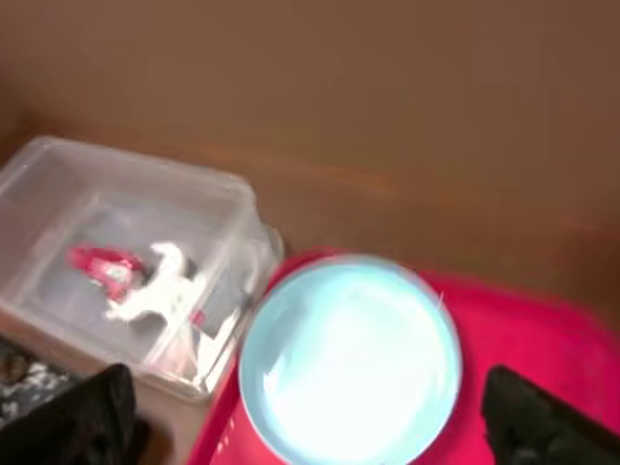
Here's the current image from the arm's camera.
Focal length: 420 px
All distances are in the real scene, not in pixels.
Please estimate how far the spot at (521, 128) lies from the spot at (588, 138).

Straight line: 5.0cm.

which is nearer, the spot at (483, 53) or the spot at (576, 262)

The spot at (483, 53) is closest.

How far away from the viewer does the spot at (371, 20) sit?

Its depth is about 32.5cm.

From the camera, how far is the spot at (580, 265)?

The camera is 37.3cm from the spot at (580, 265).

